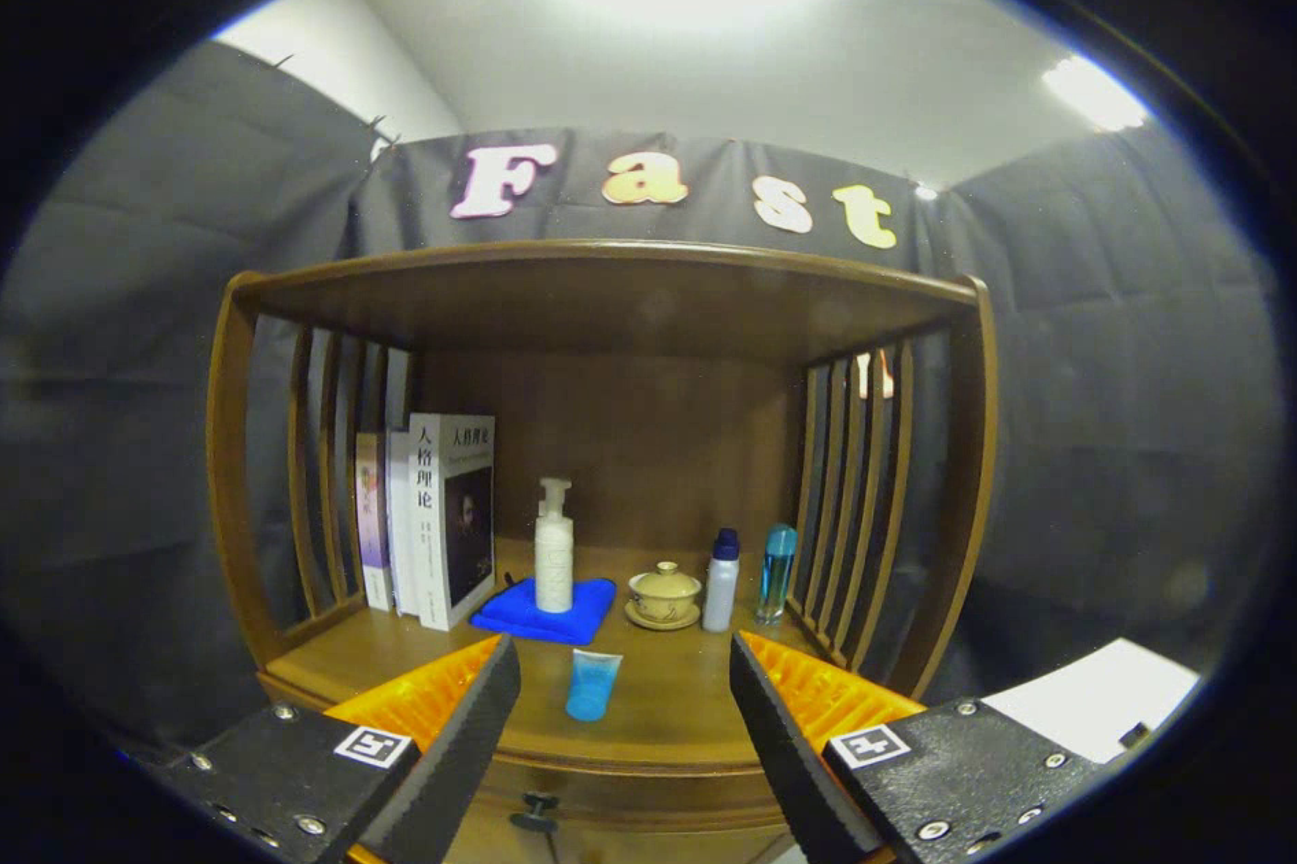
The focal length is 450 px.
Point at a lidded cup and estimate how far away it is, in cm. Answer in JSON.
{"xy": [667, 593], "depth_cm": 45.7}
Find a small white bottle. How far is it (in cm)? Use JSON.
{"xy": [719, 582], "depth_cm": 45.4}
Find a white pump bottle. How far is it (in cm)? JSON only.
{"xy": [555, 543], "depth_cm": 47.7}
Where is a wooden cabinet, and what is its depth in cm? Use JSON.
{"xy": [612, 763], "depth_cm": 24.0}
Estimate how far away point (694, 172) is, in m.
0.792
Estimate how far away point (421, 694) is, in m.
0.097
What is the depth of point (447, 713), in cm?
9.0
